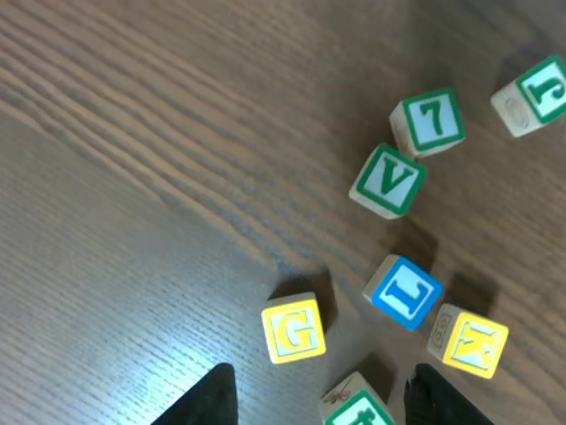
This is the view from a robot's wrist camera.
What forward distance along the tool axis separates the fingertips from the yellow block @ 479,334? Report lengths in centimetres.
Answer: Approx. 11.5cm.
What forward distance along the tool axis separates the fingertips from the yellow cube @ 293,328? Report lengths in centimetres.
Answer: Approx. 11.2cm.
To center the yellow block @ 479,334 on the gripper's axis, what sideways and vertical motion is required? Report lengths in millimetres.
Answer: Right: 89mm / down: 78mm.
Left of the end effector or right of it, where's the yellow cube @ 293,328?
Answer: Left.
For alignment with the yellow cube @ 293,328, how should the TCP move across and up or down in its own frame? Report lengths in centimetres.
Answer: Left: 1.3cm / down: 7.1cm.
